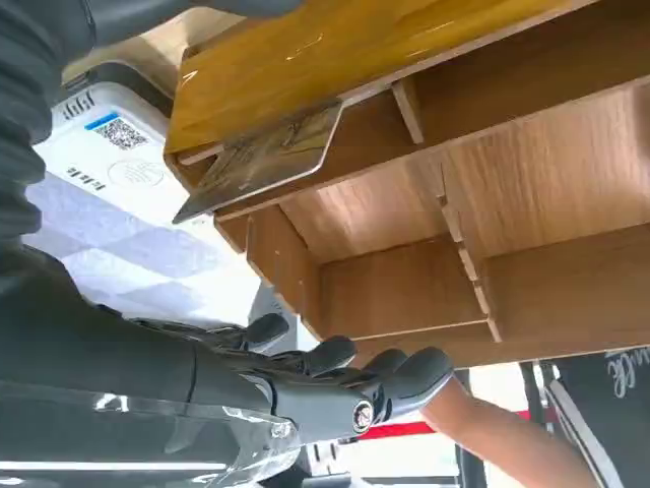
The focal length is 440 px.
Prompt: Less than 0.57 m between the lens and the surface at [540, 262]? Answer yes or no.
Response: Yes.

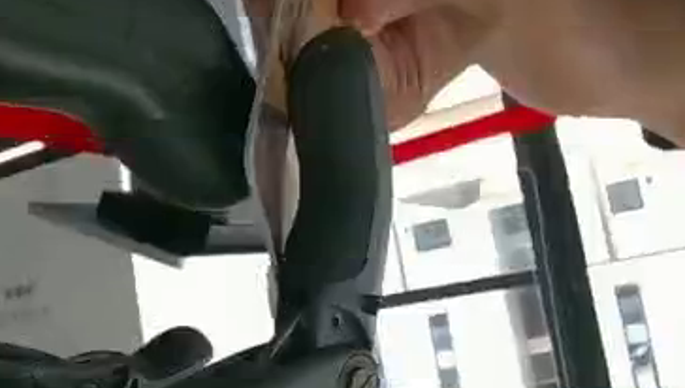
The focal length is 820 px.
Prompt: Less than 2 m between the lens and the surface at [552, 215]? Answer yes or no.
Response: No.

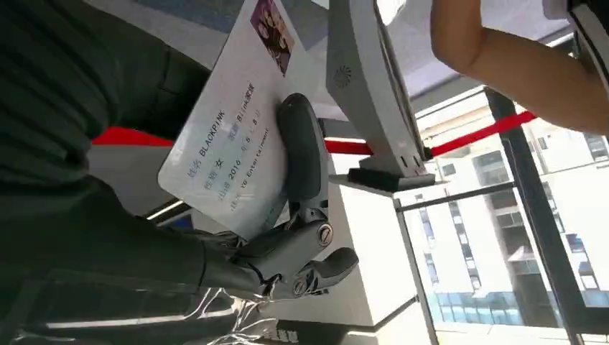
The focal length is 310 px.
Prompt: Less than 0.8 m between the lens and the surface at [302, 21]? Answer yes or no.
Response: No.

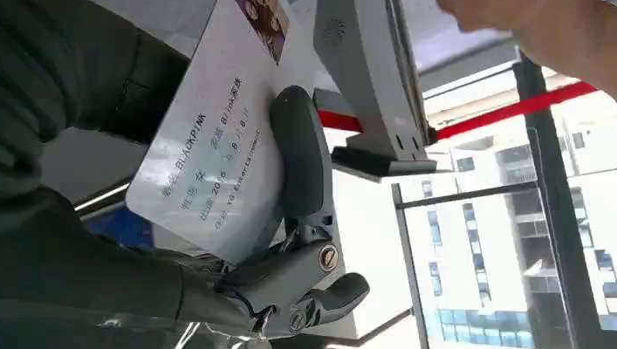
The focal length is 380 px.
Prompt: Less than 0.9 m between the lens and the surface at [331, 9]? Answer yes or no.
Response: No.

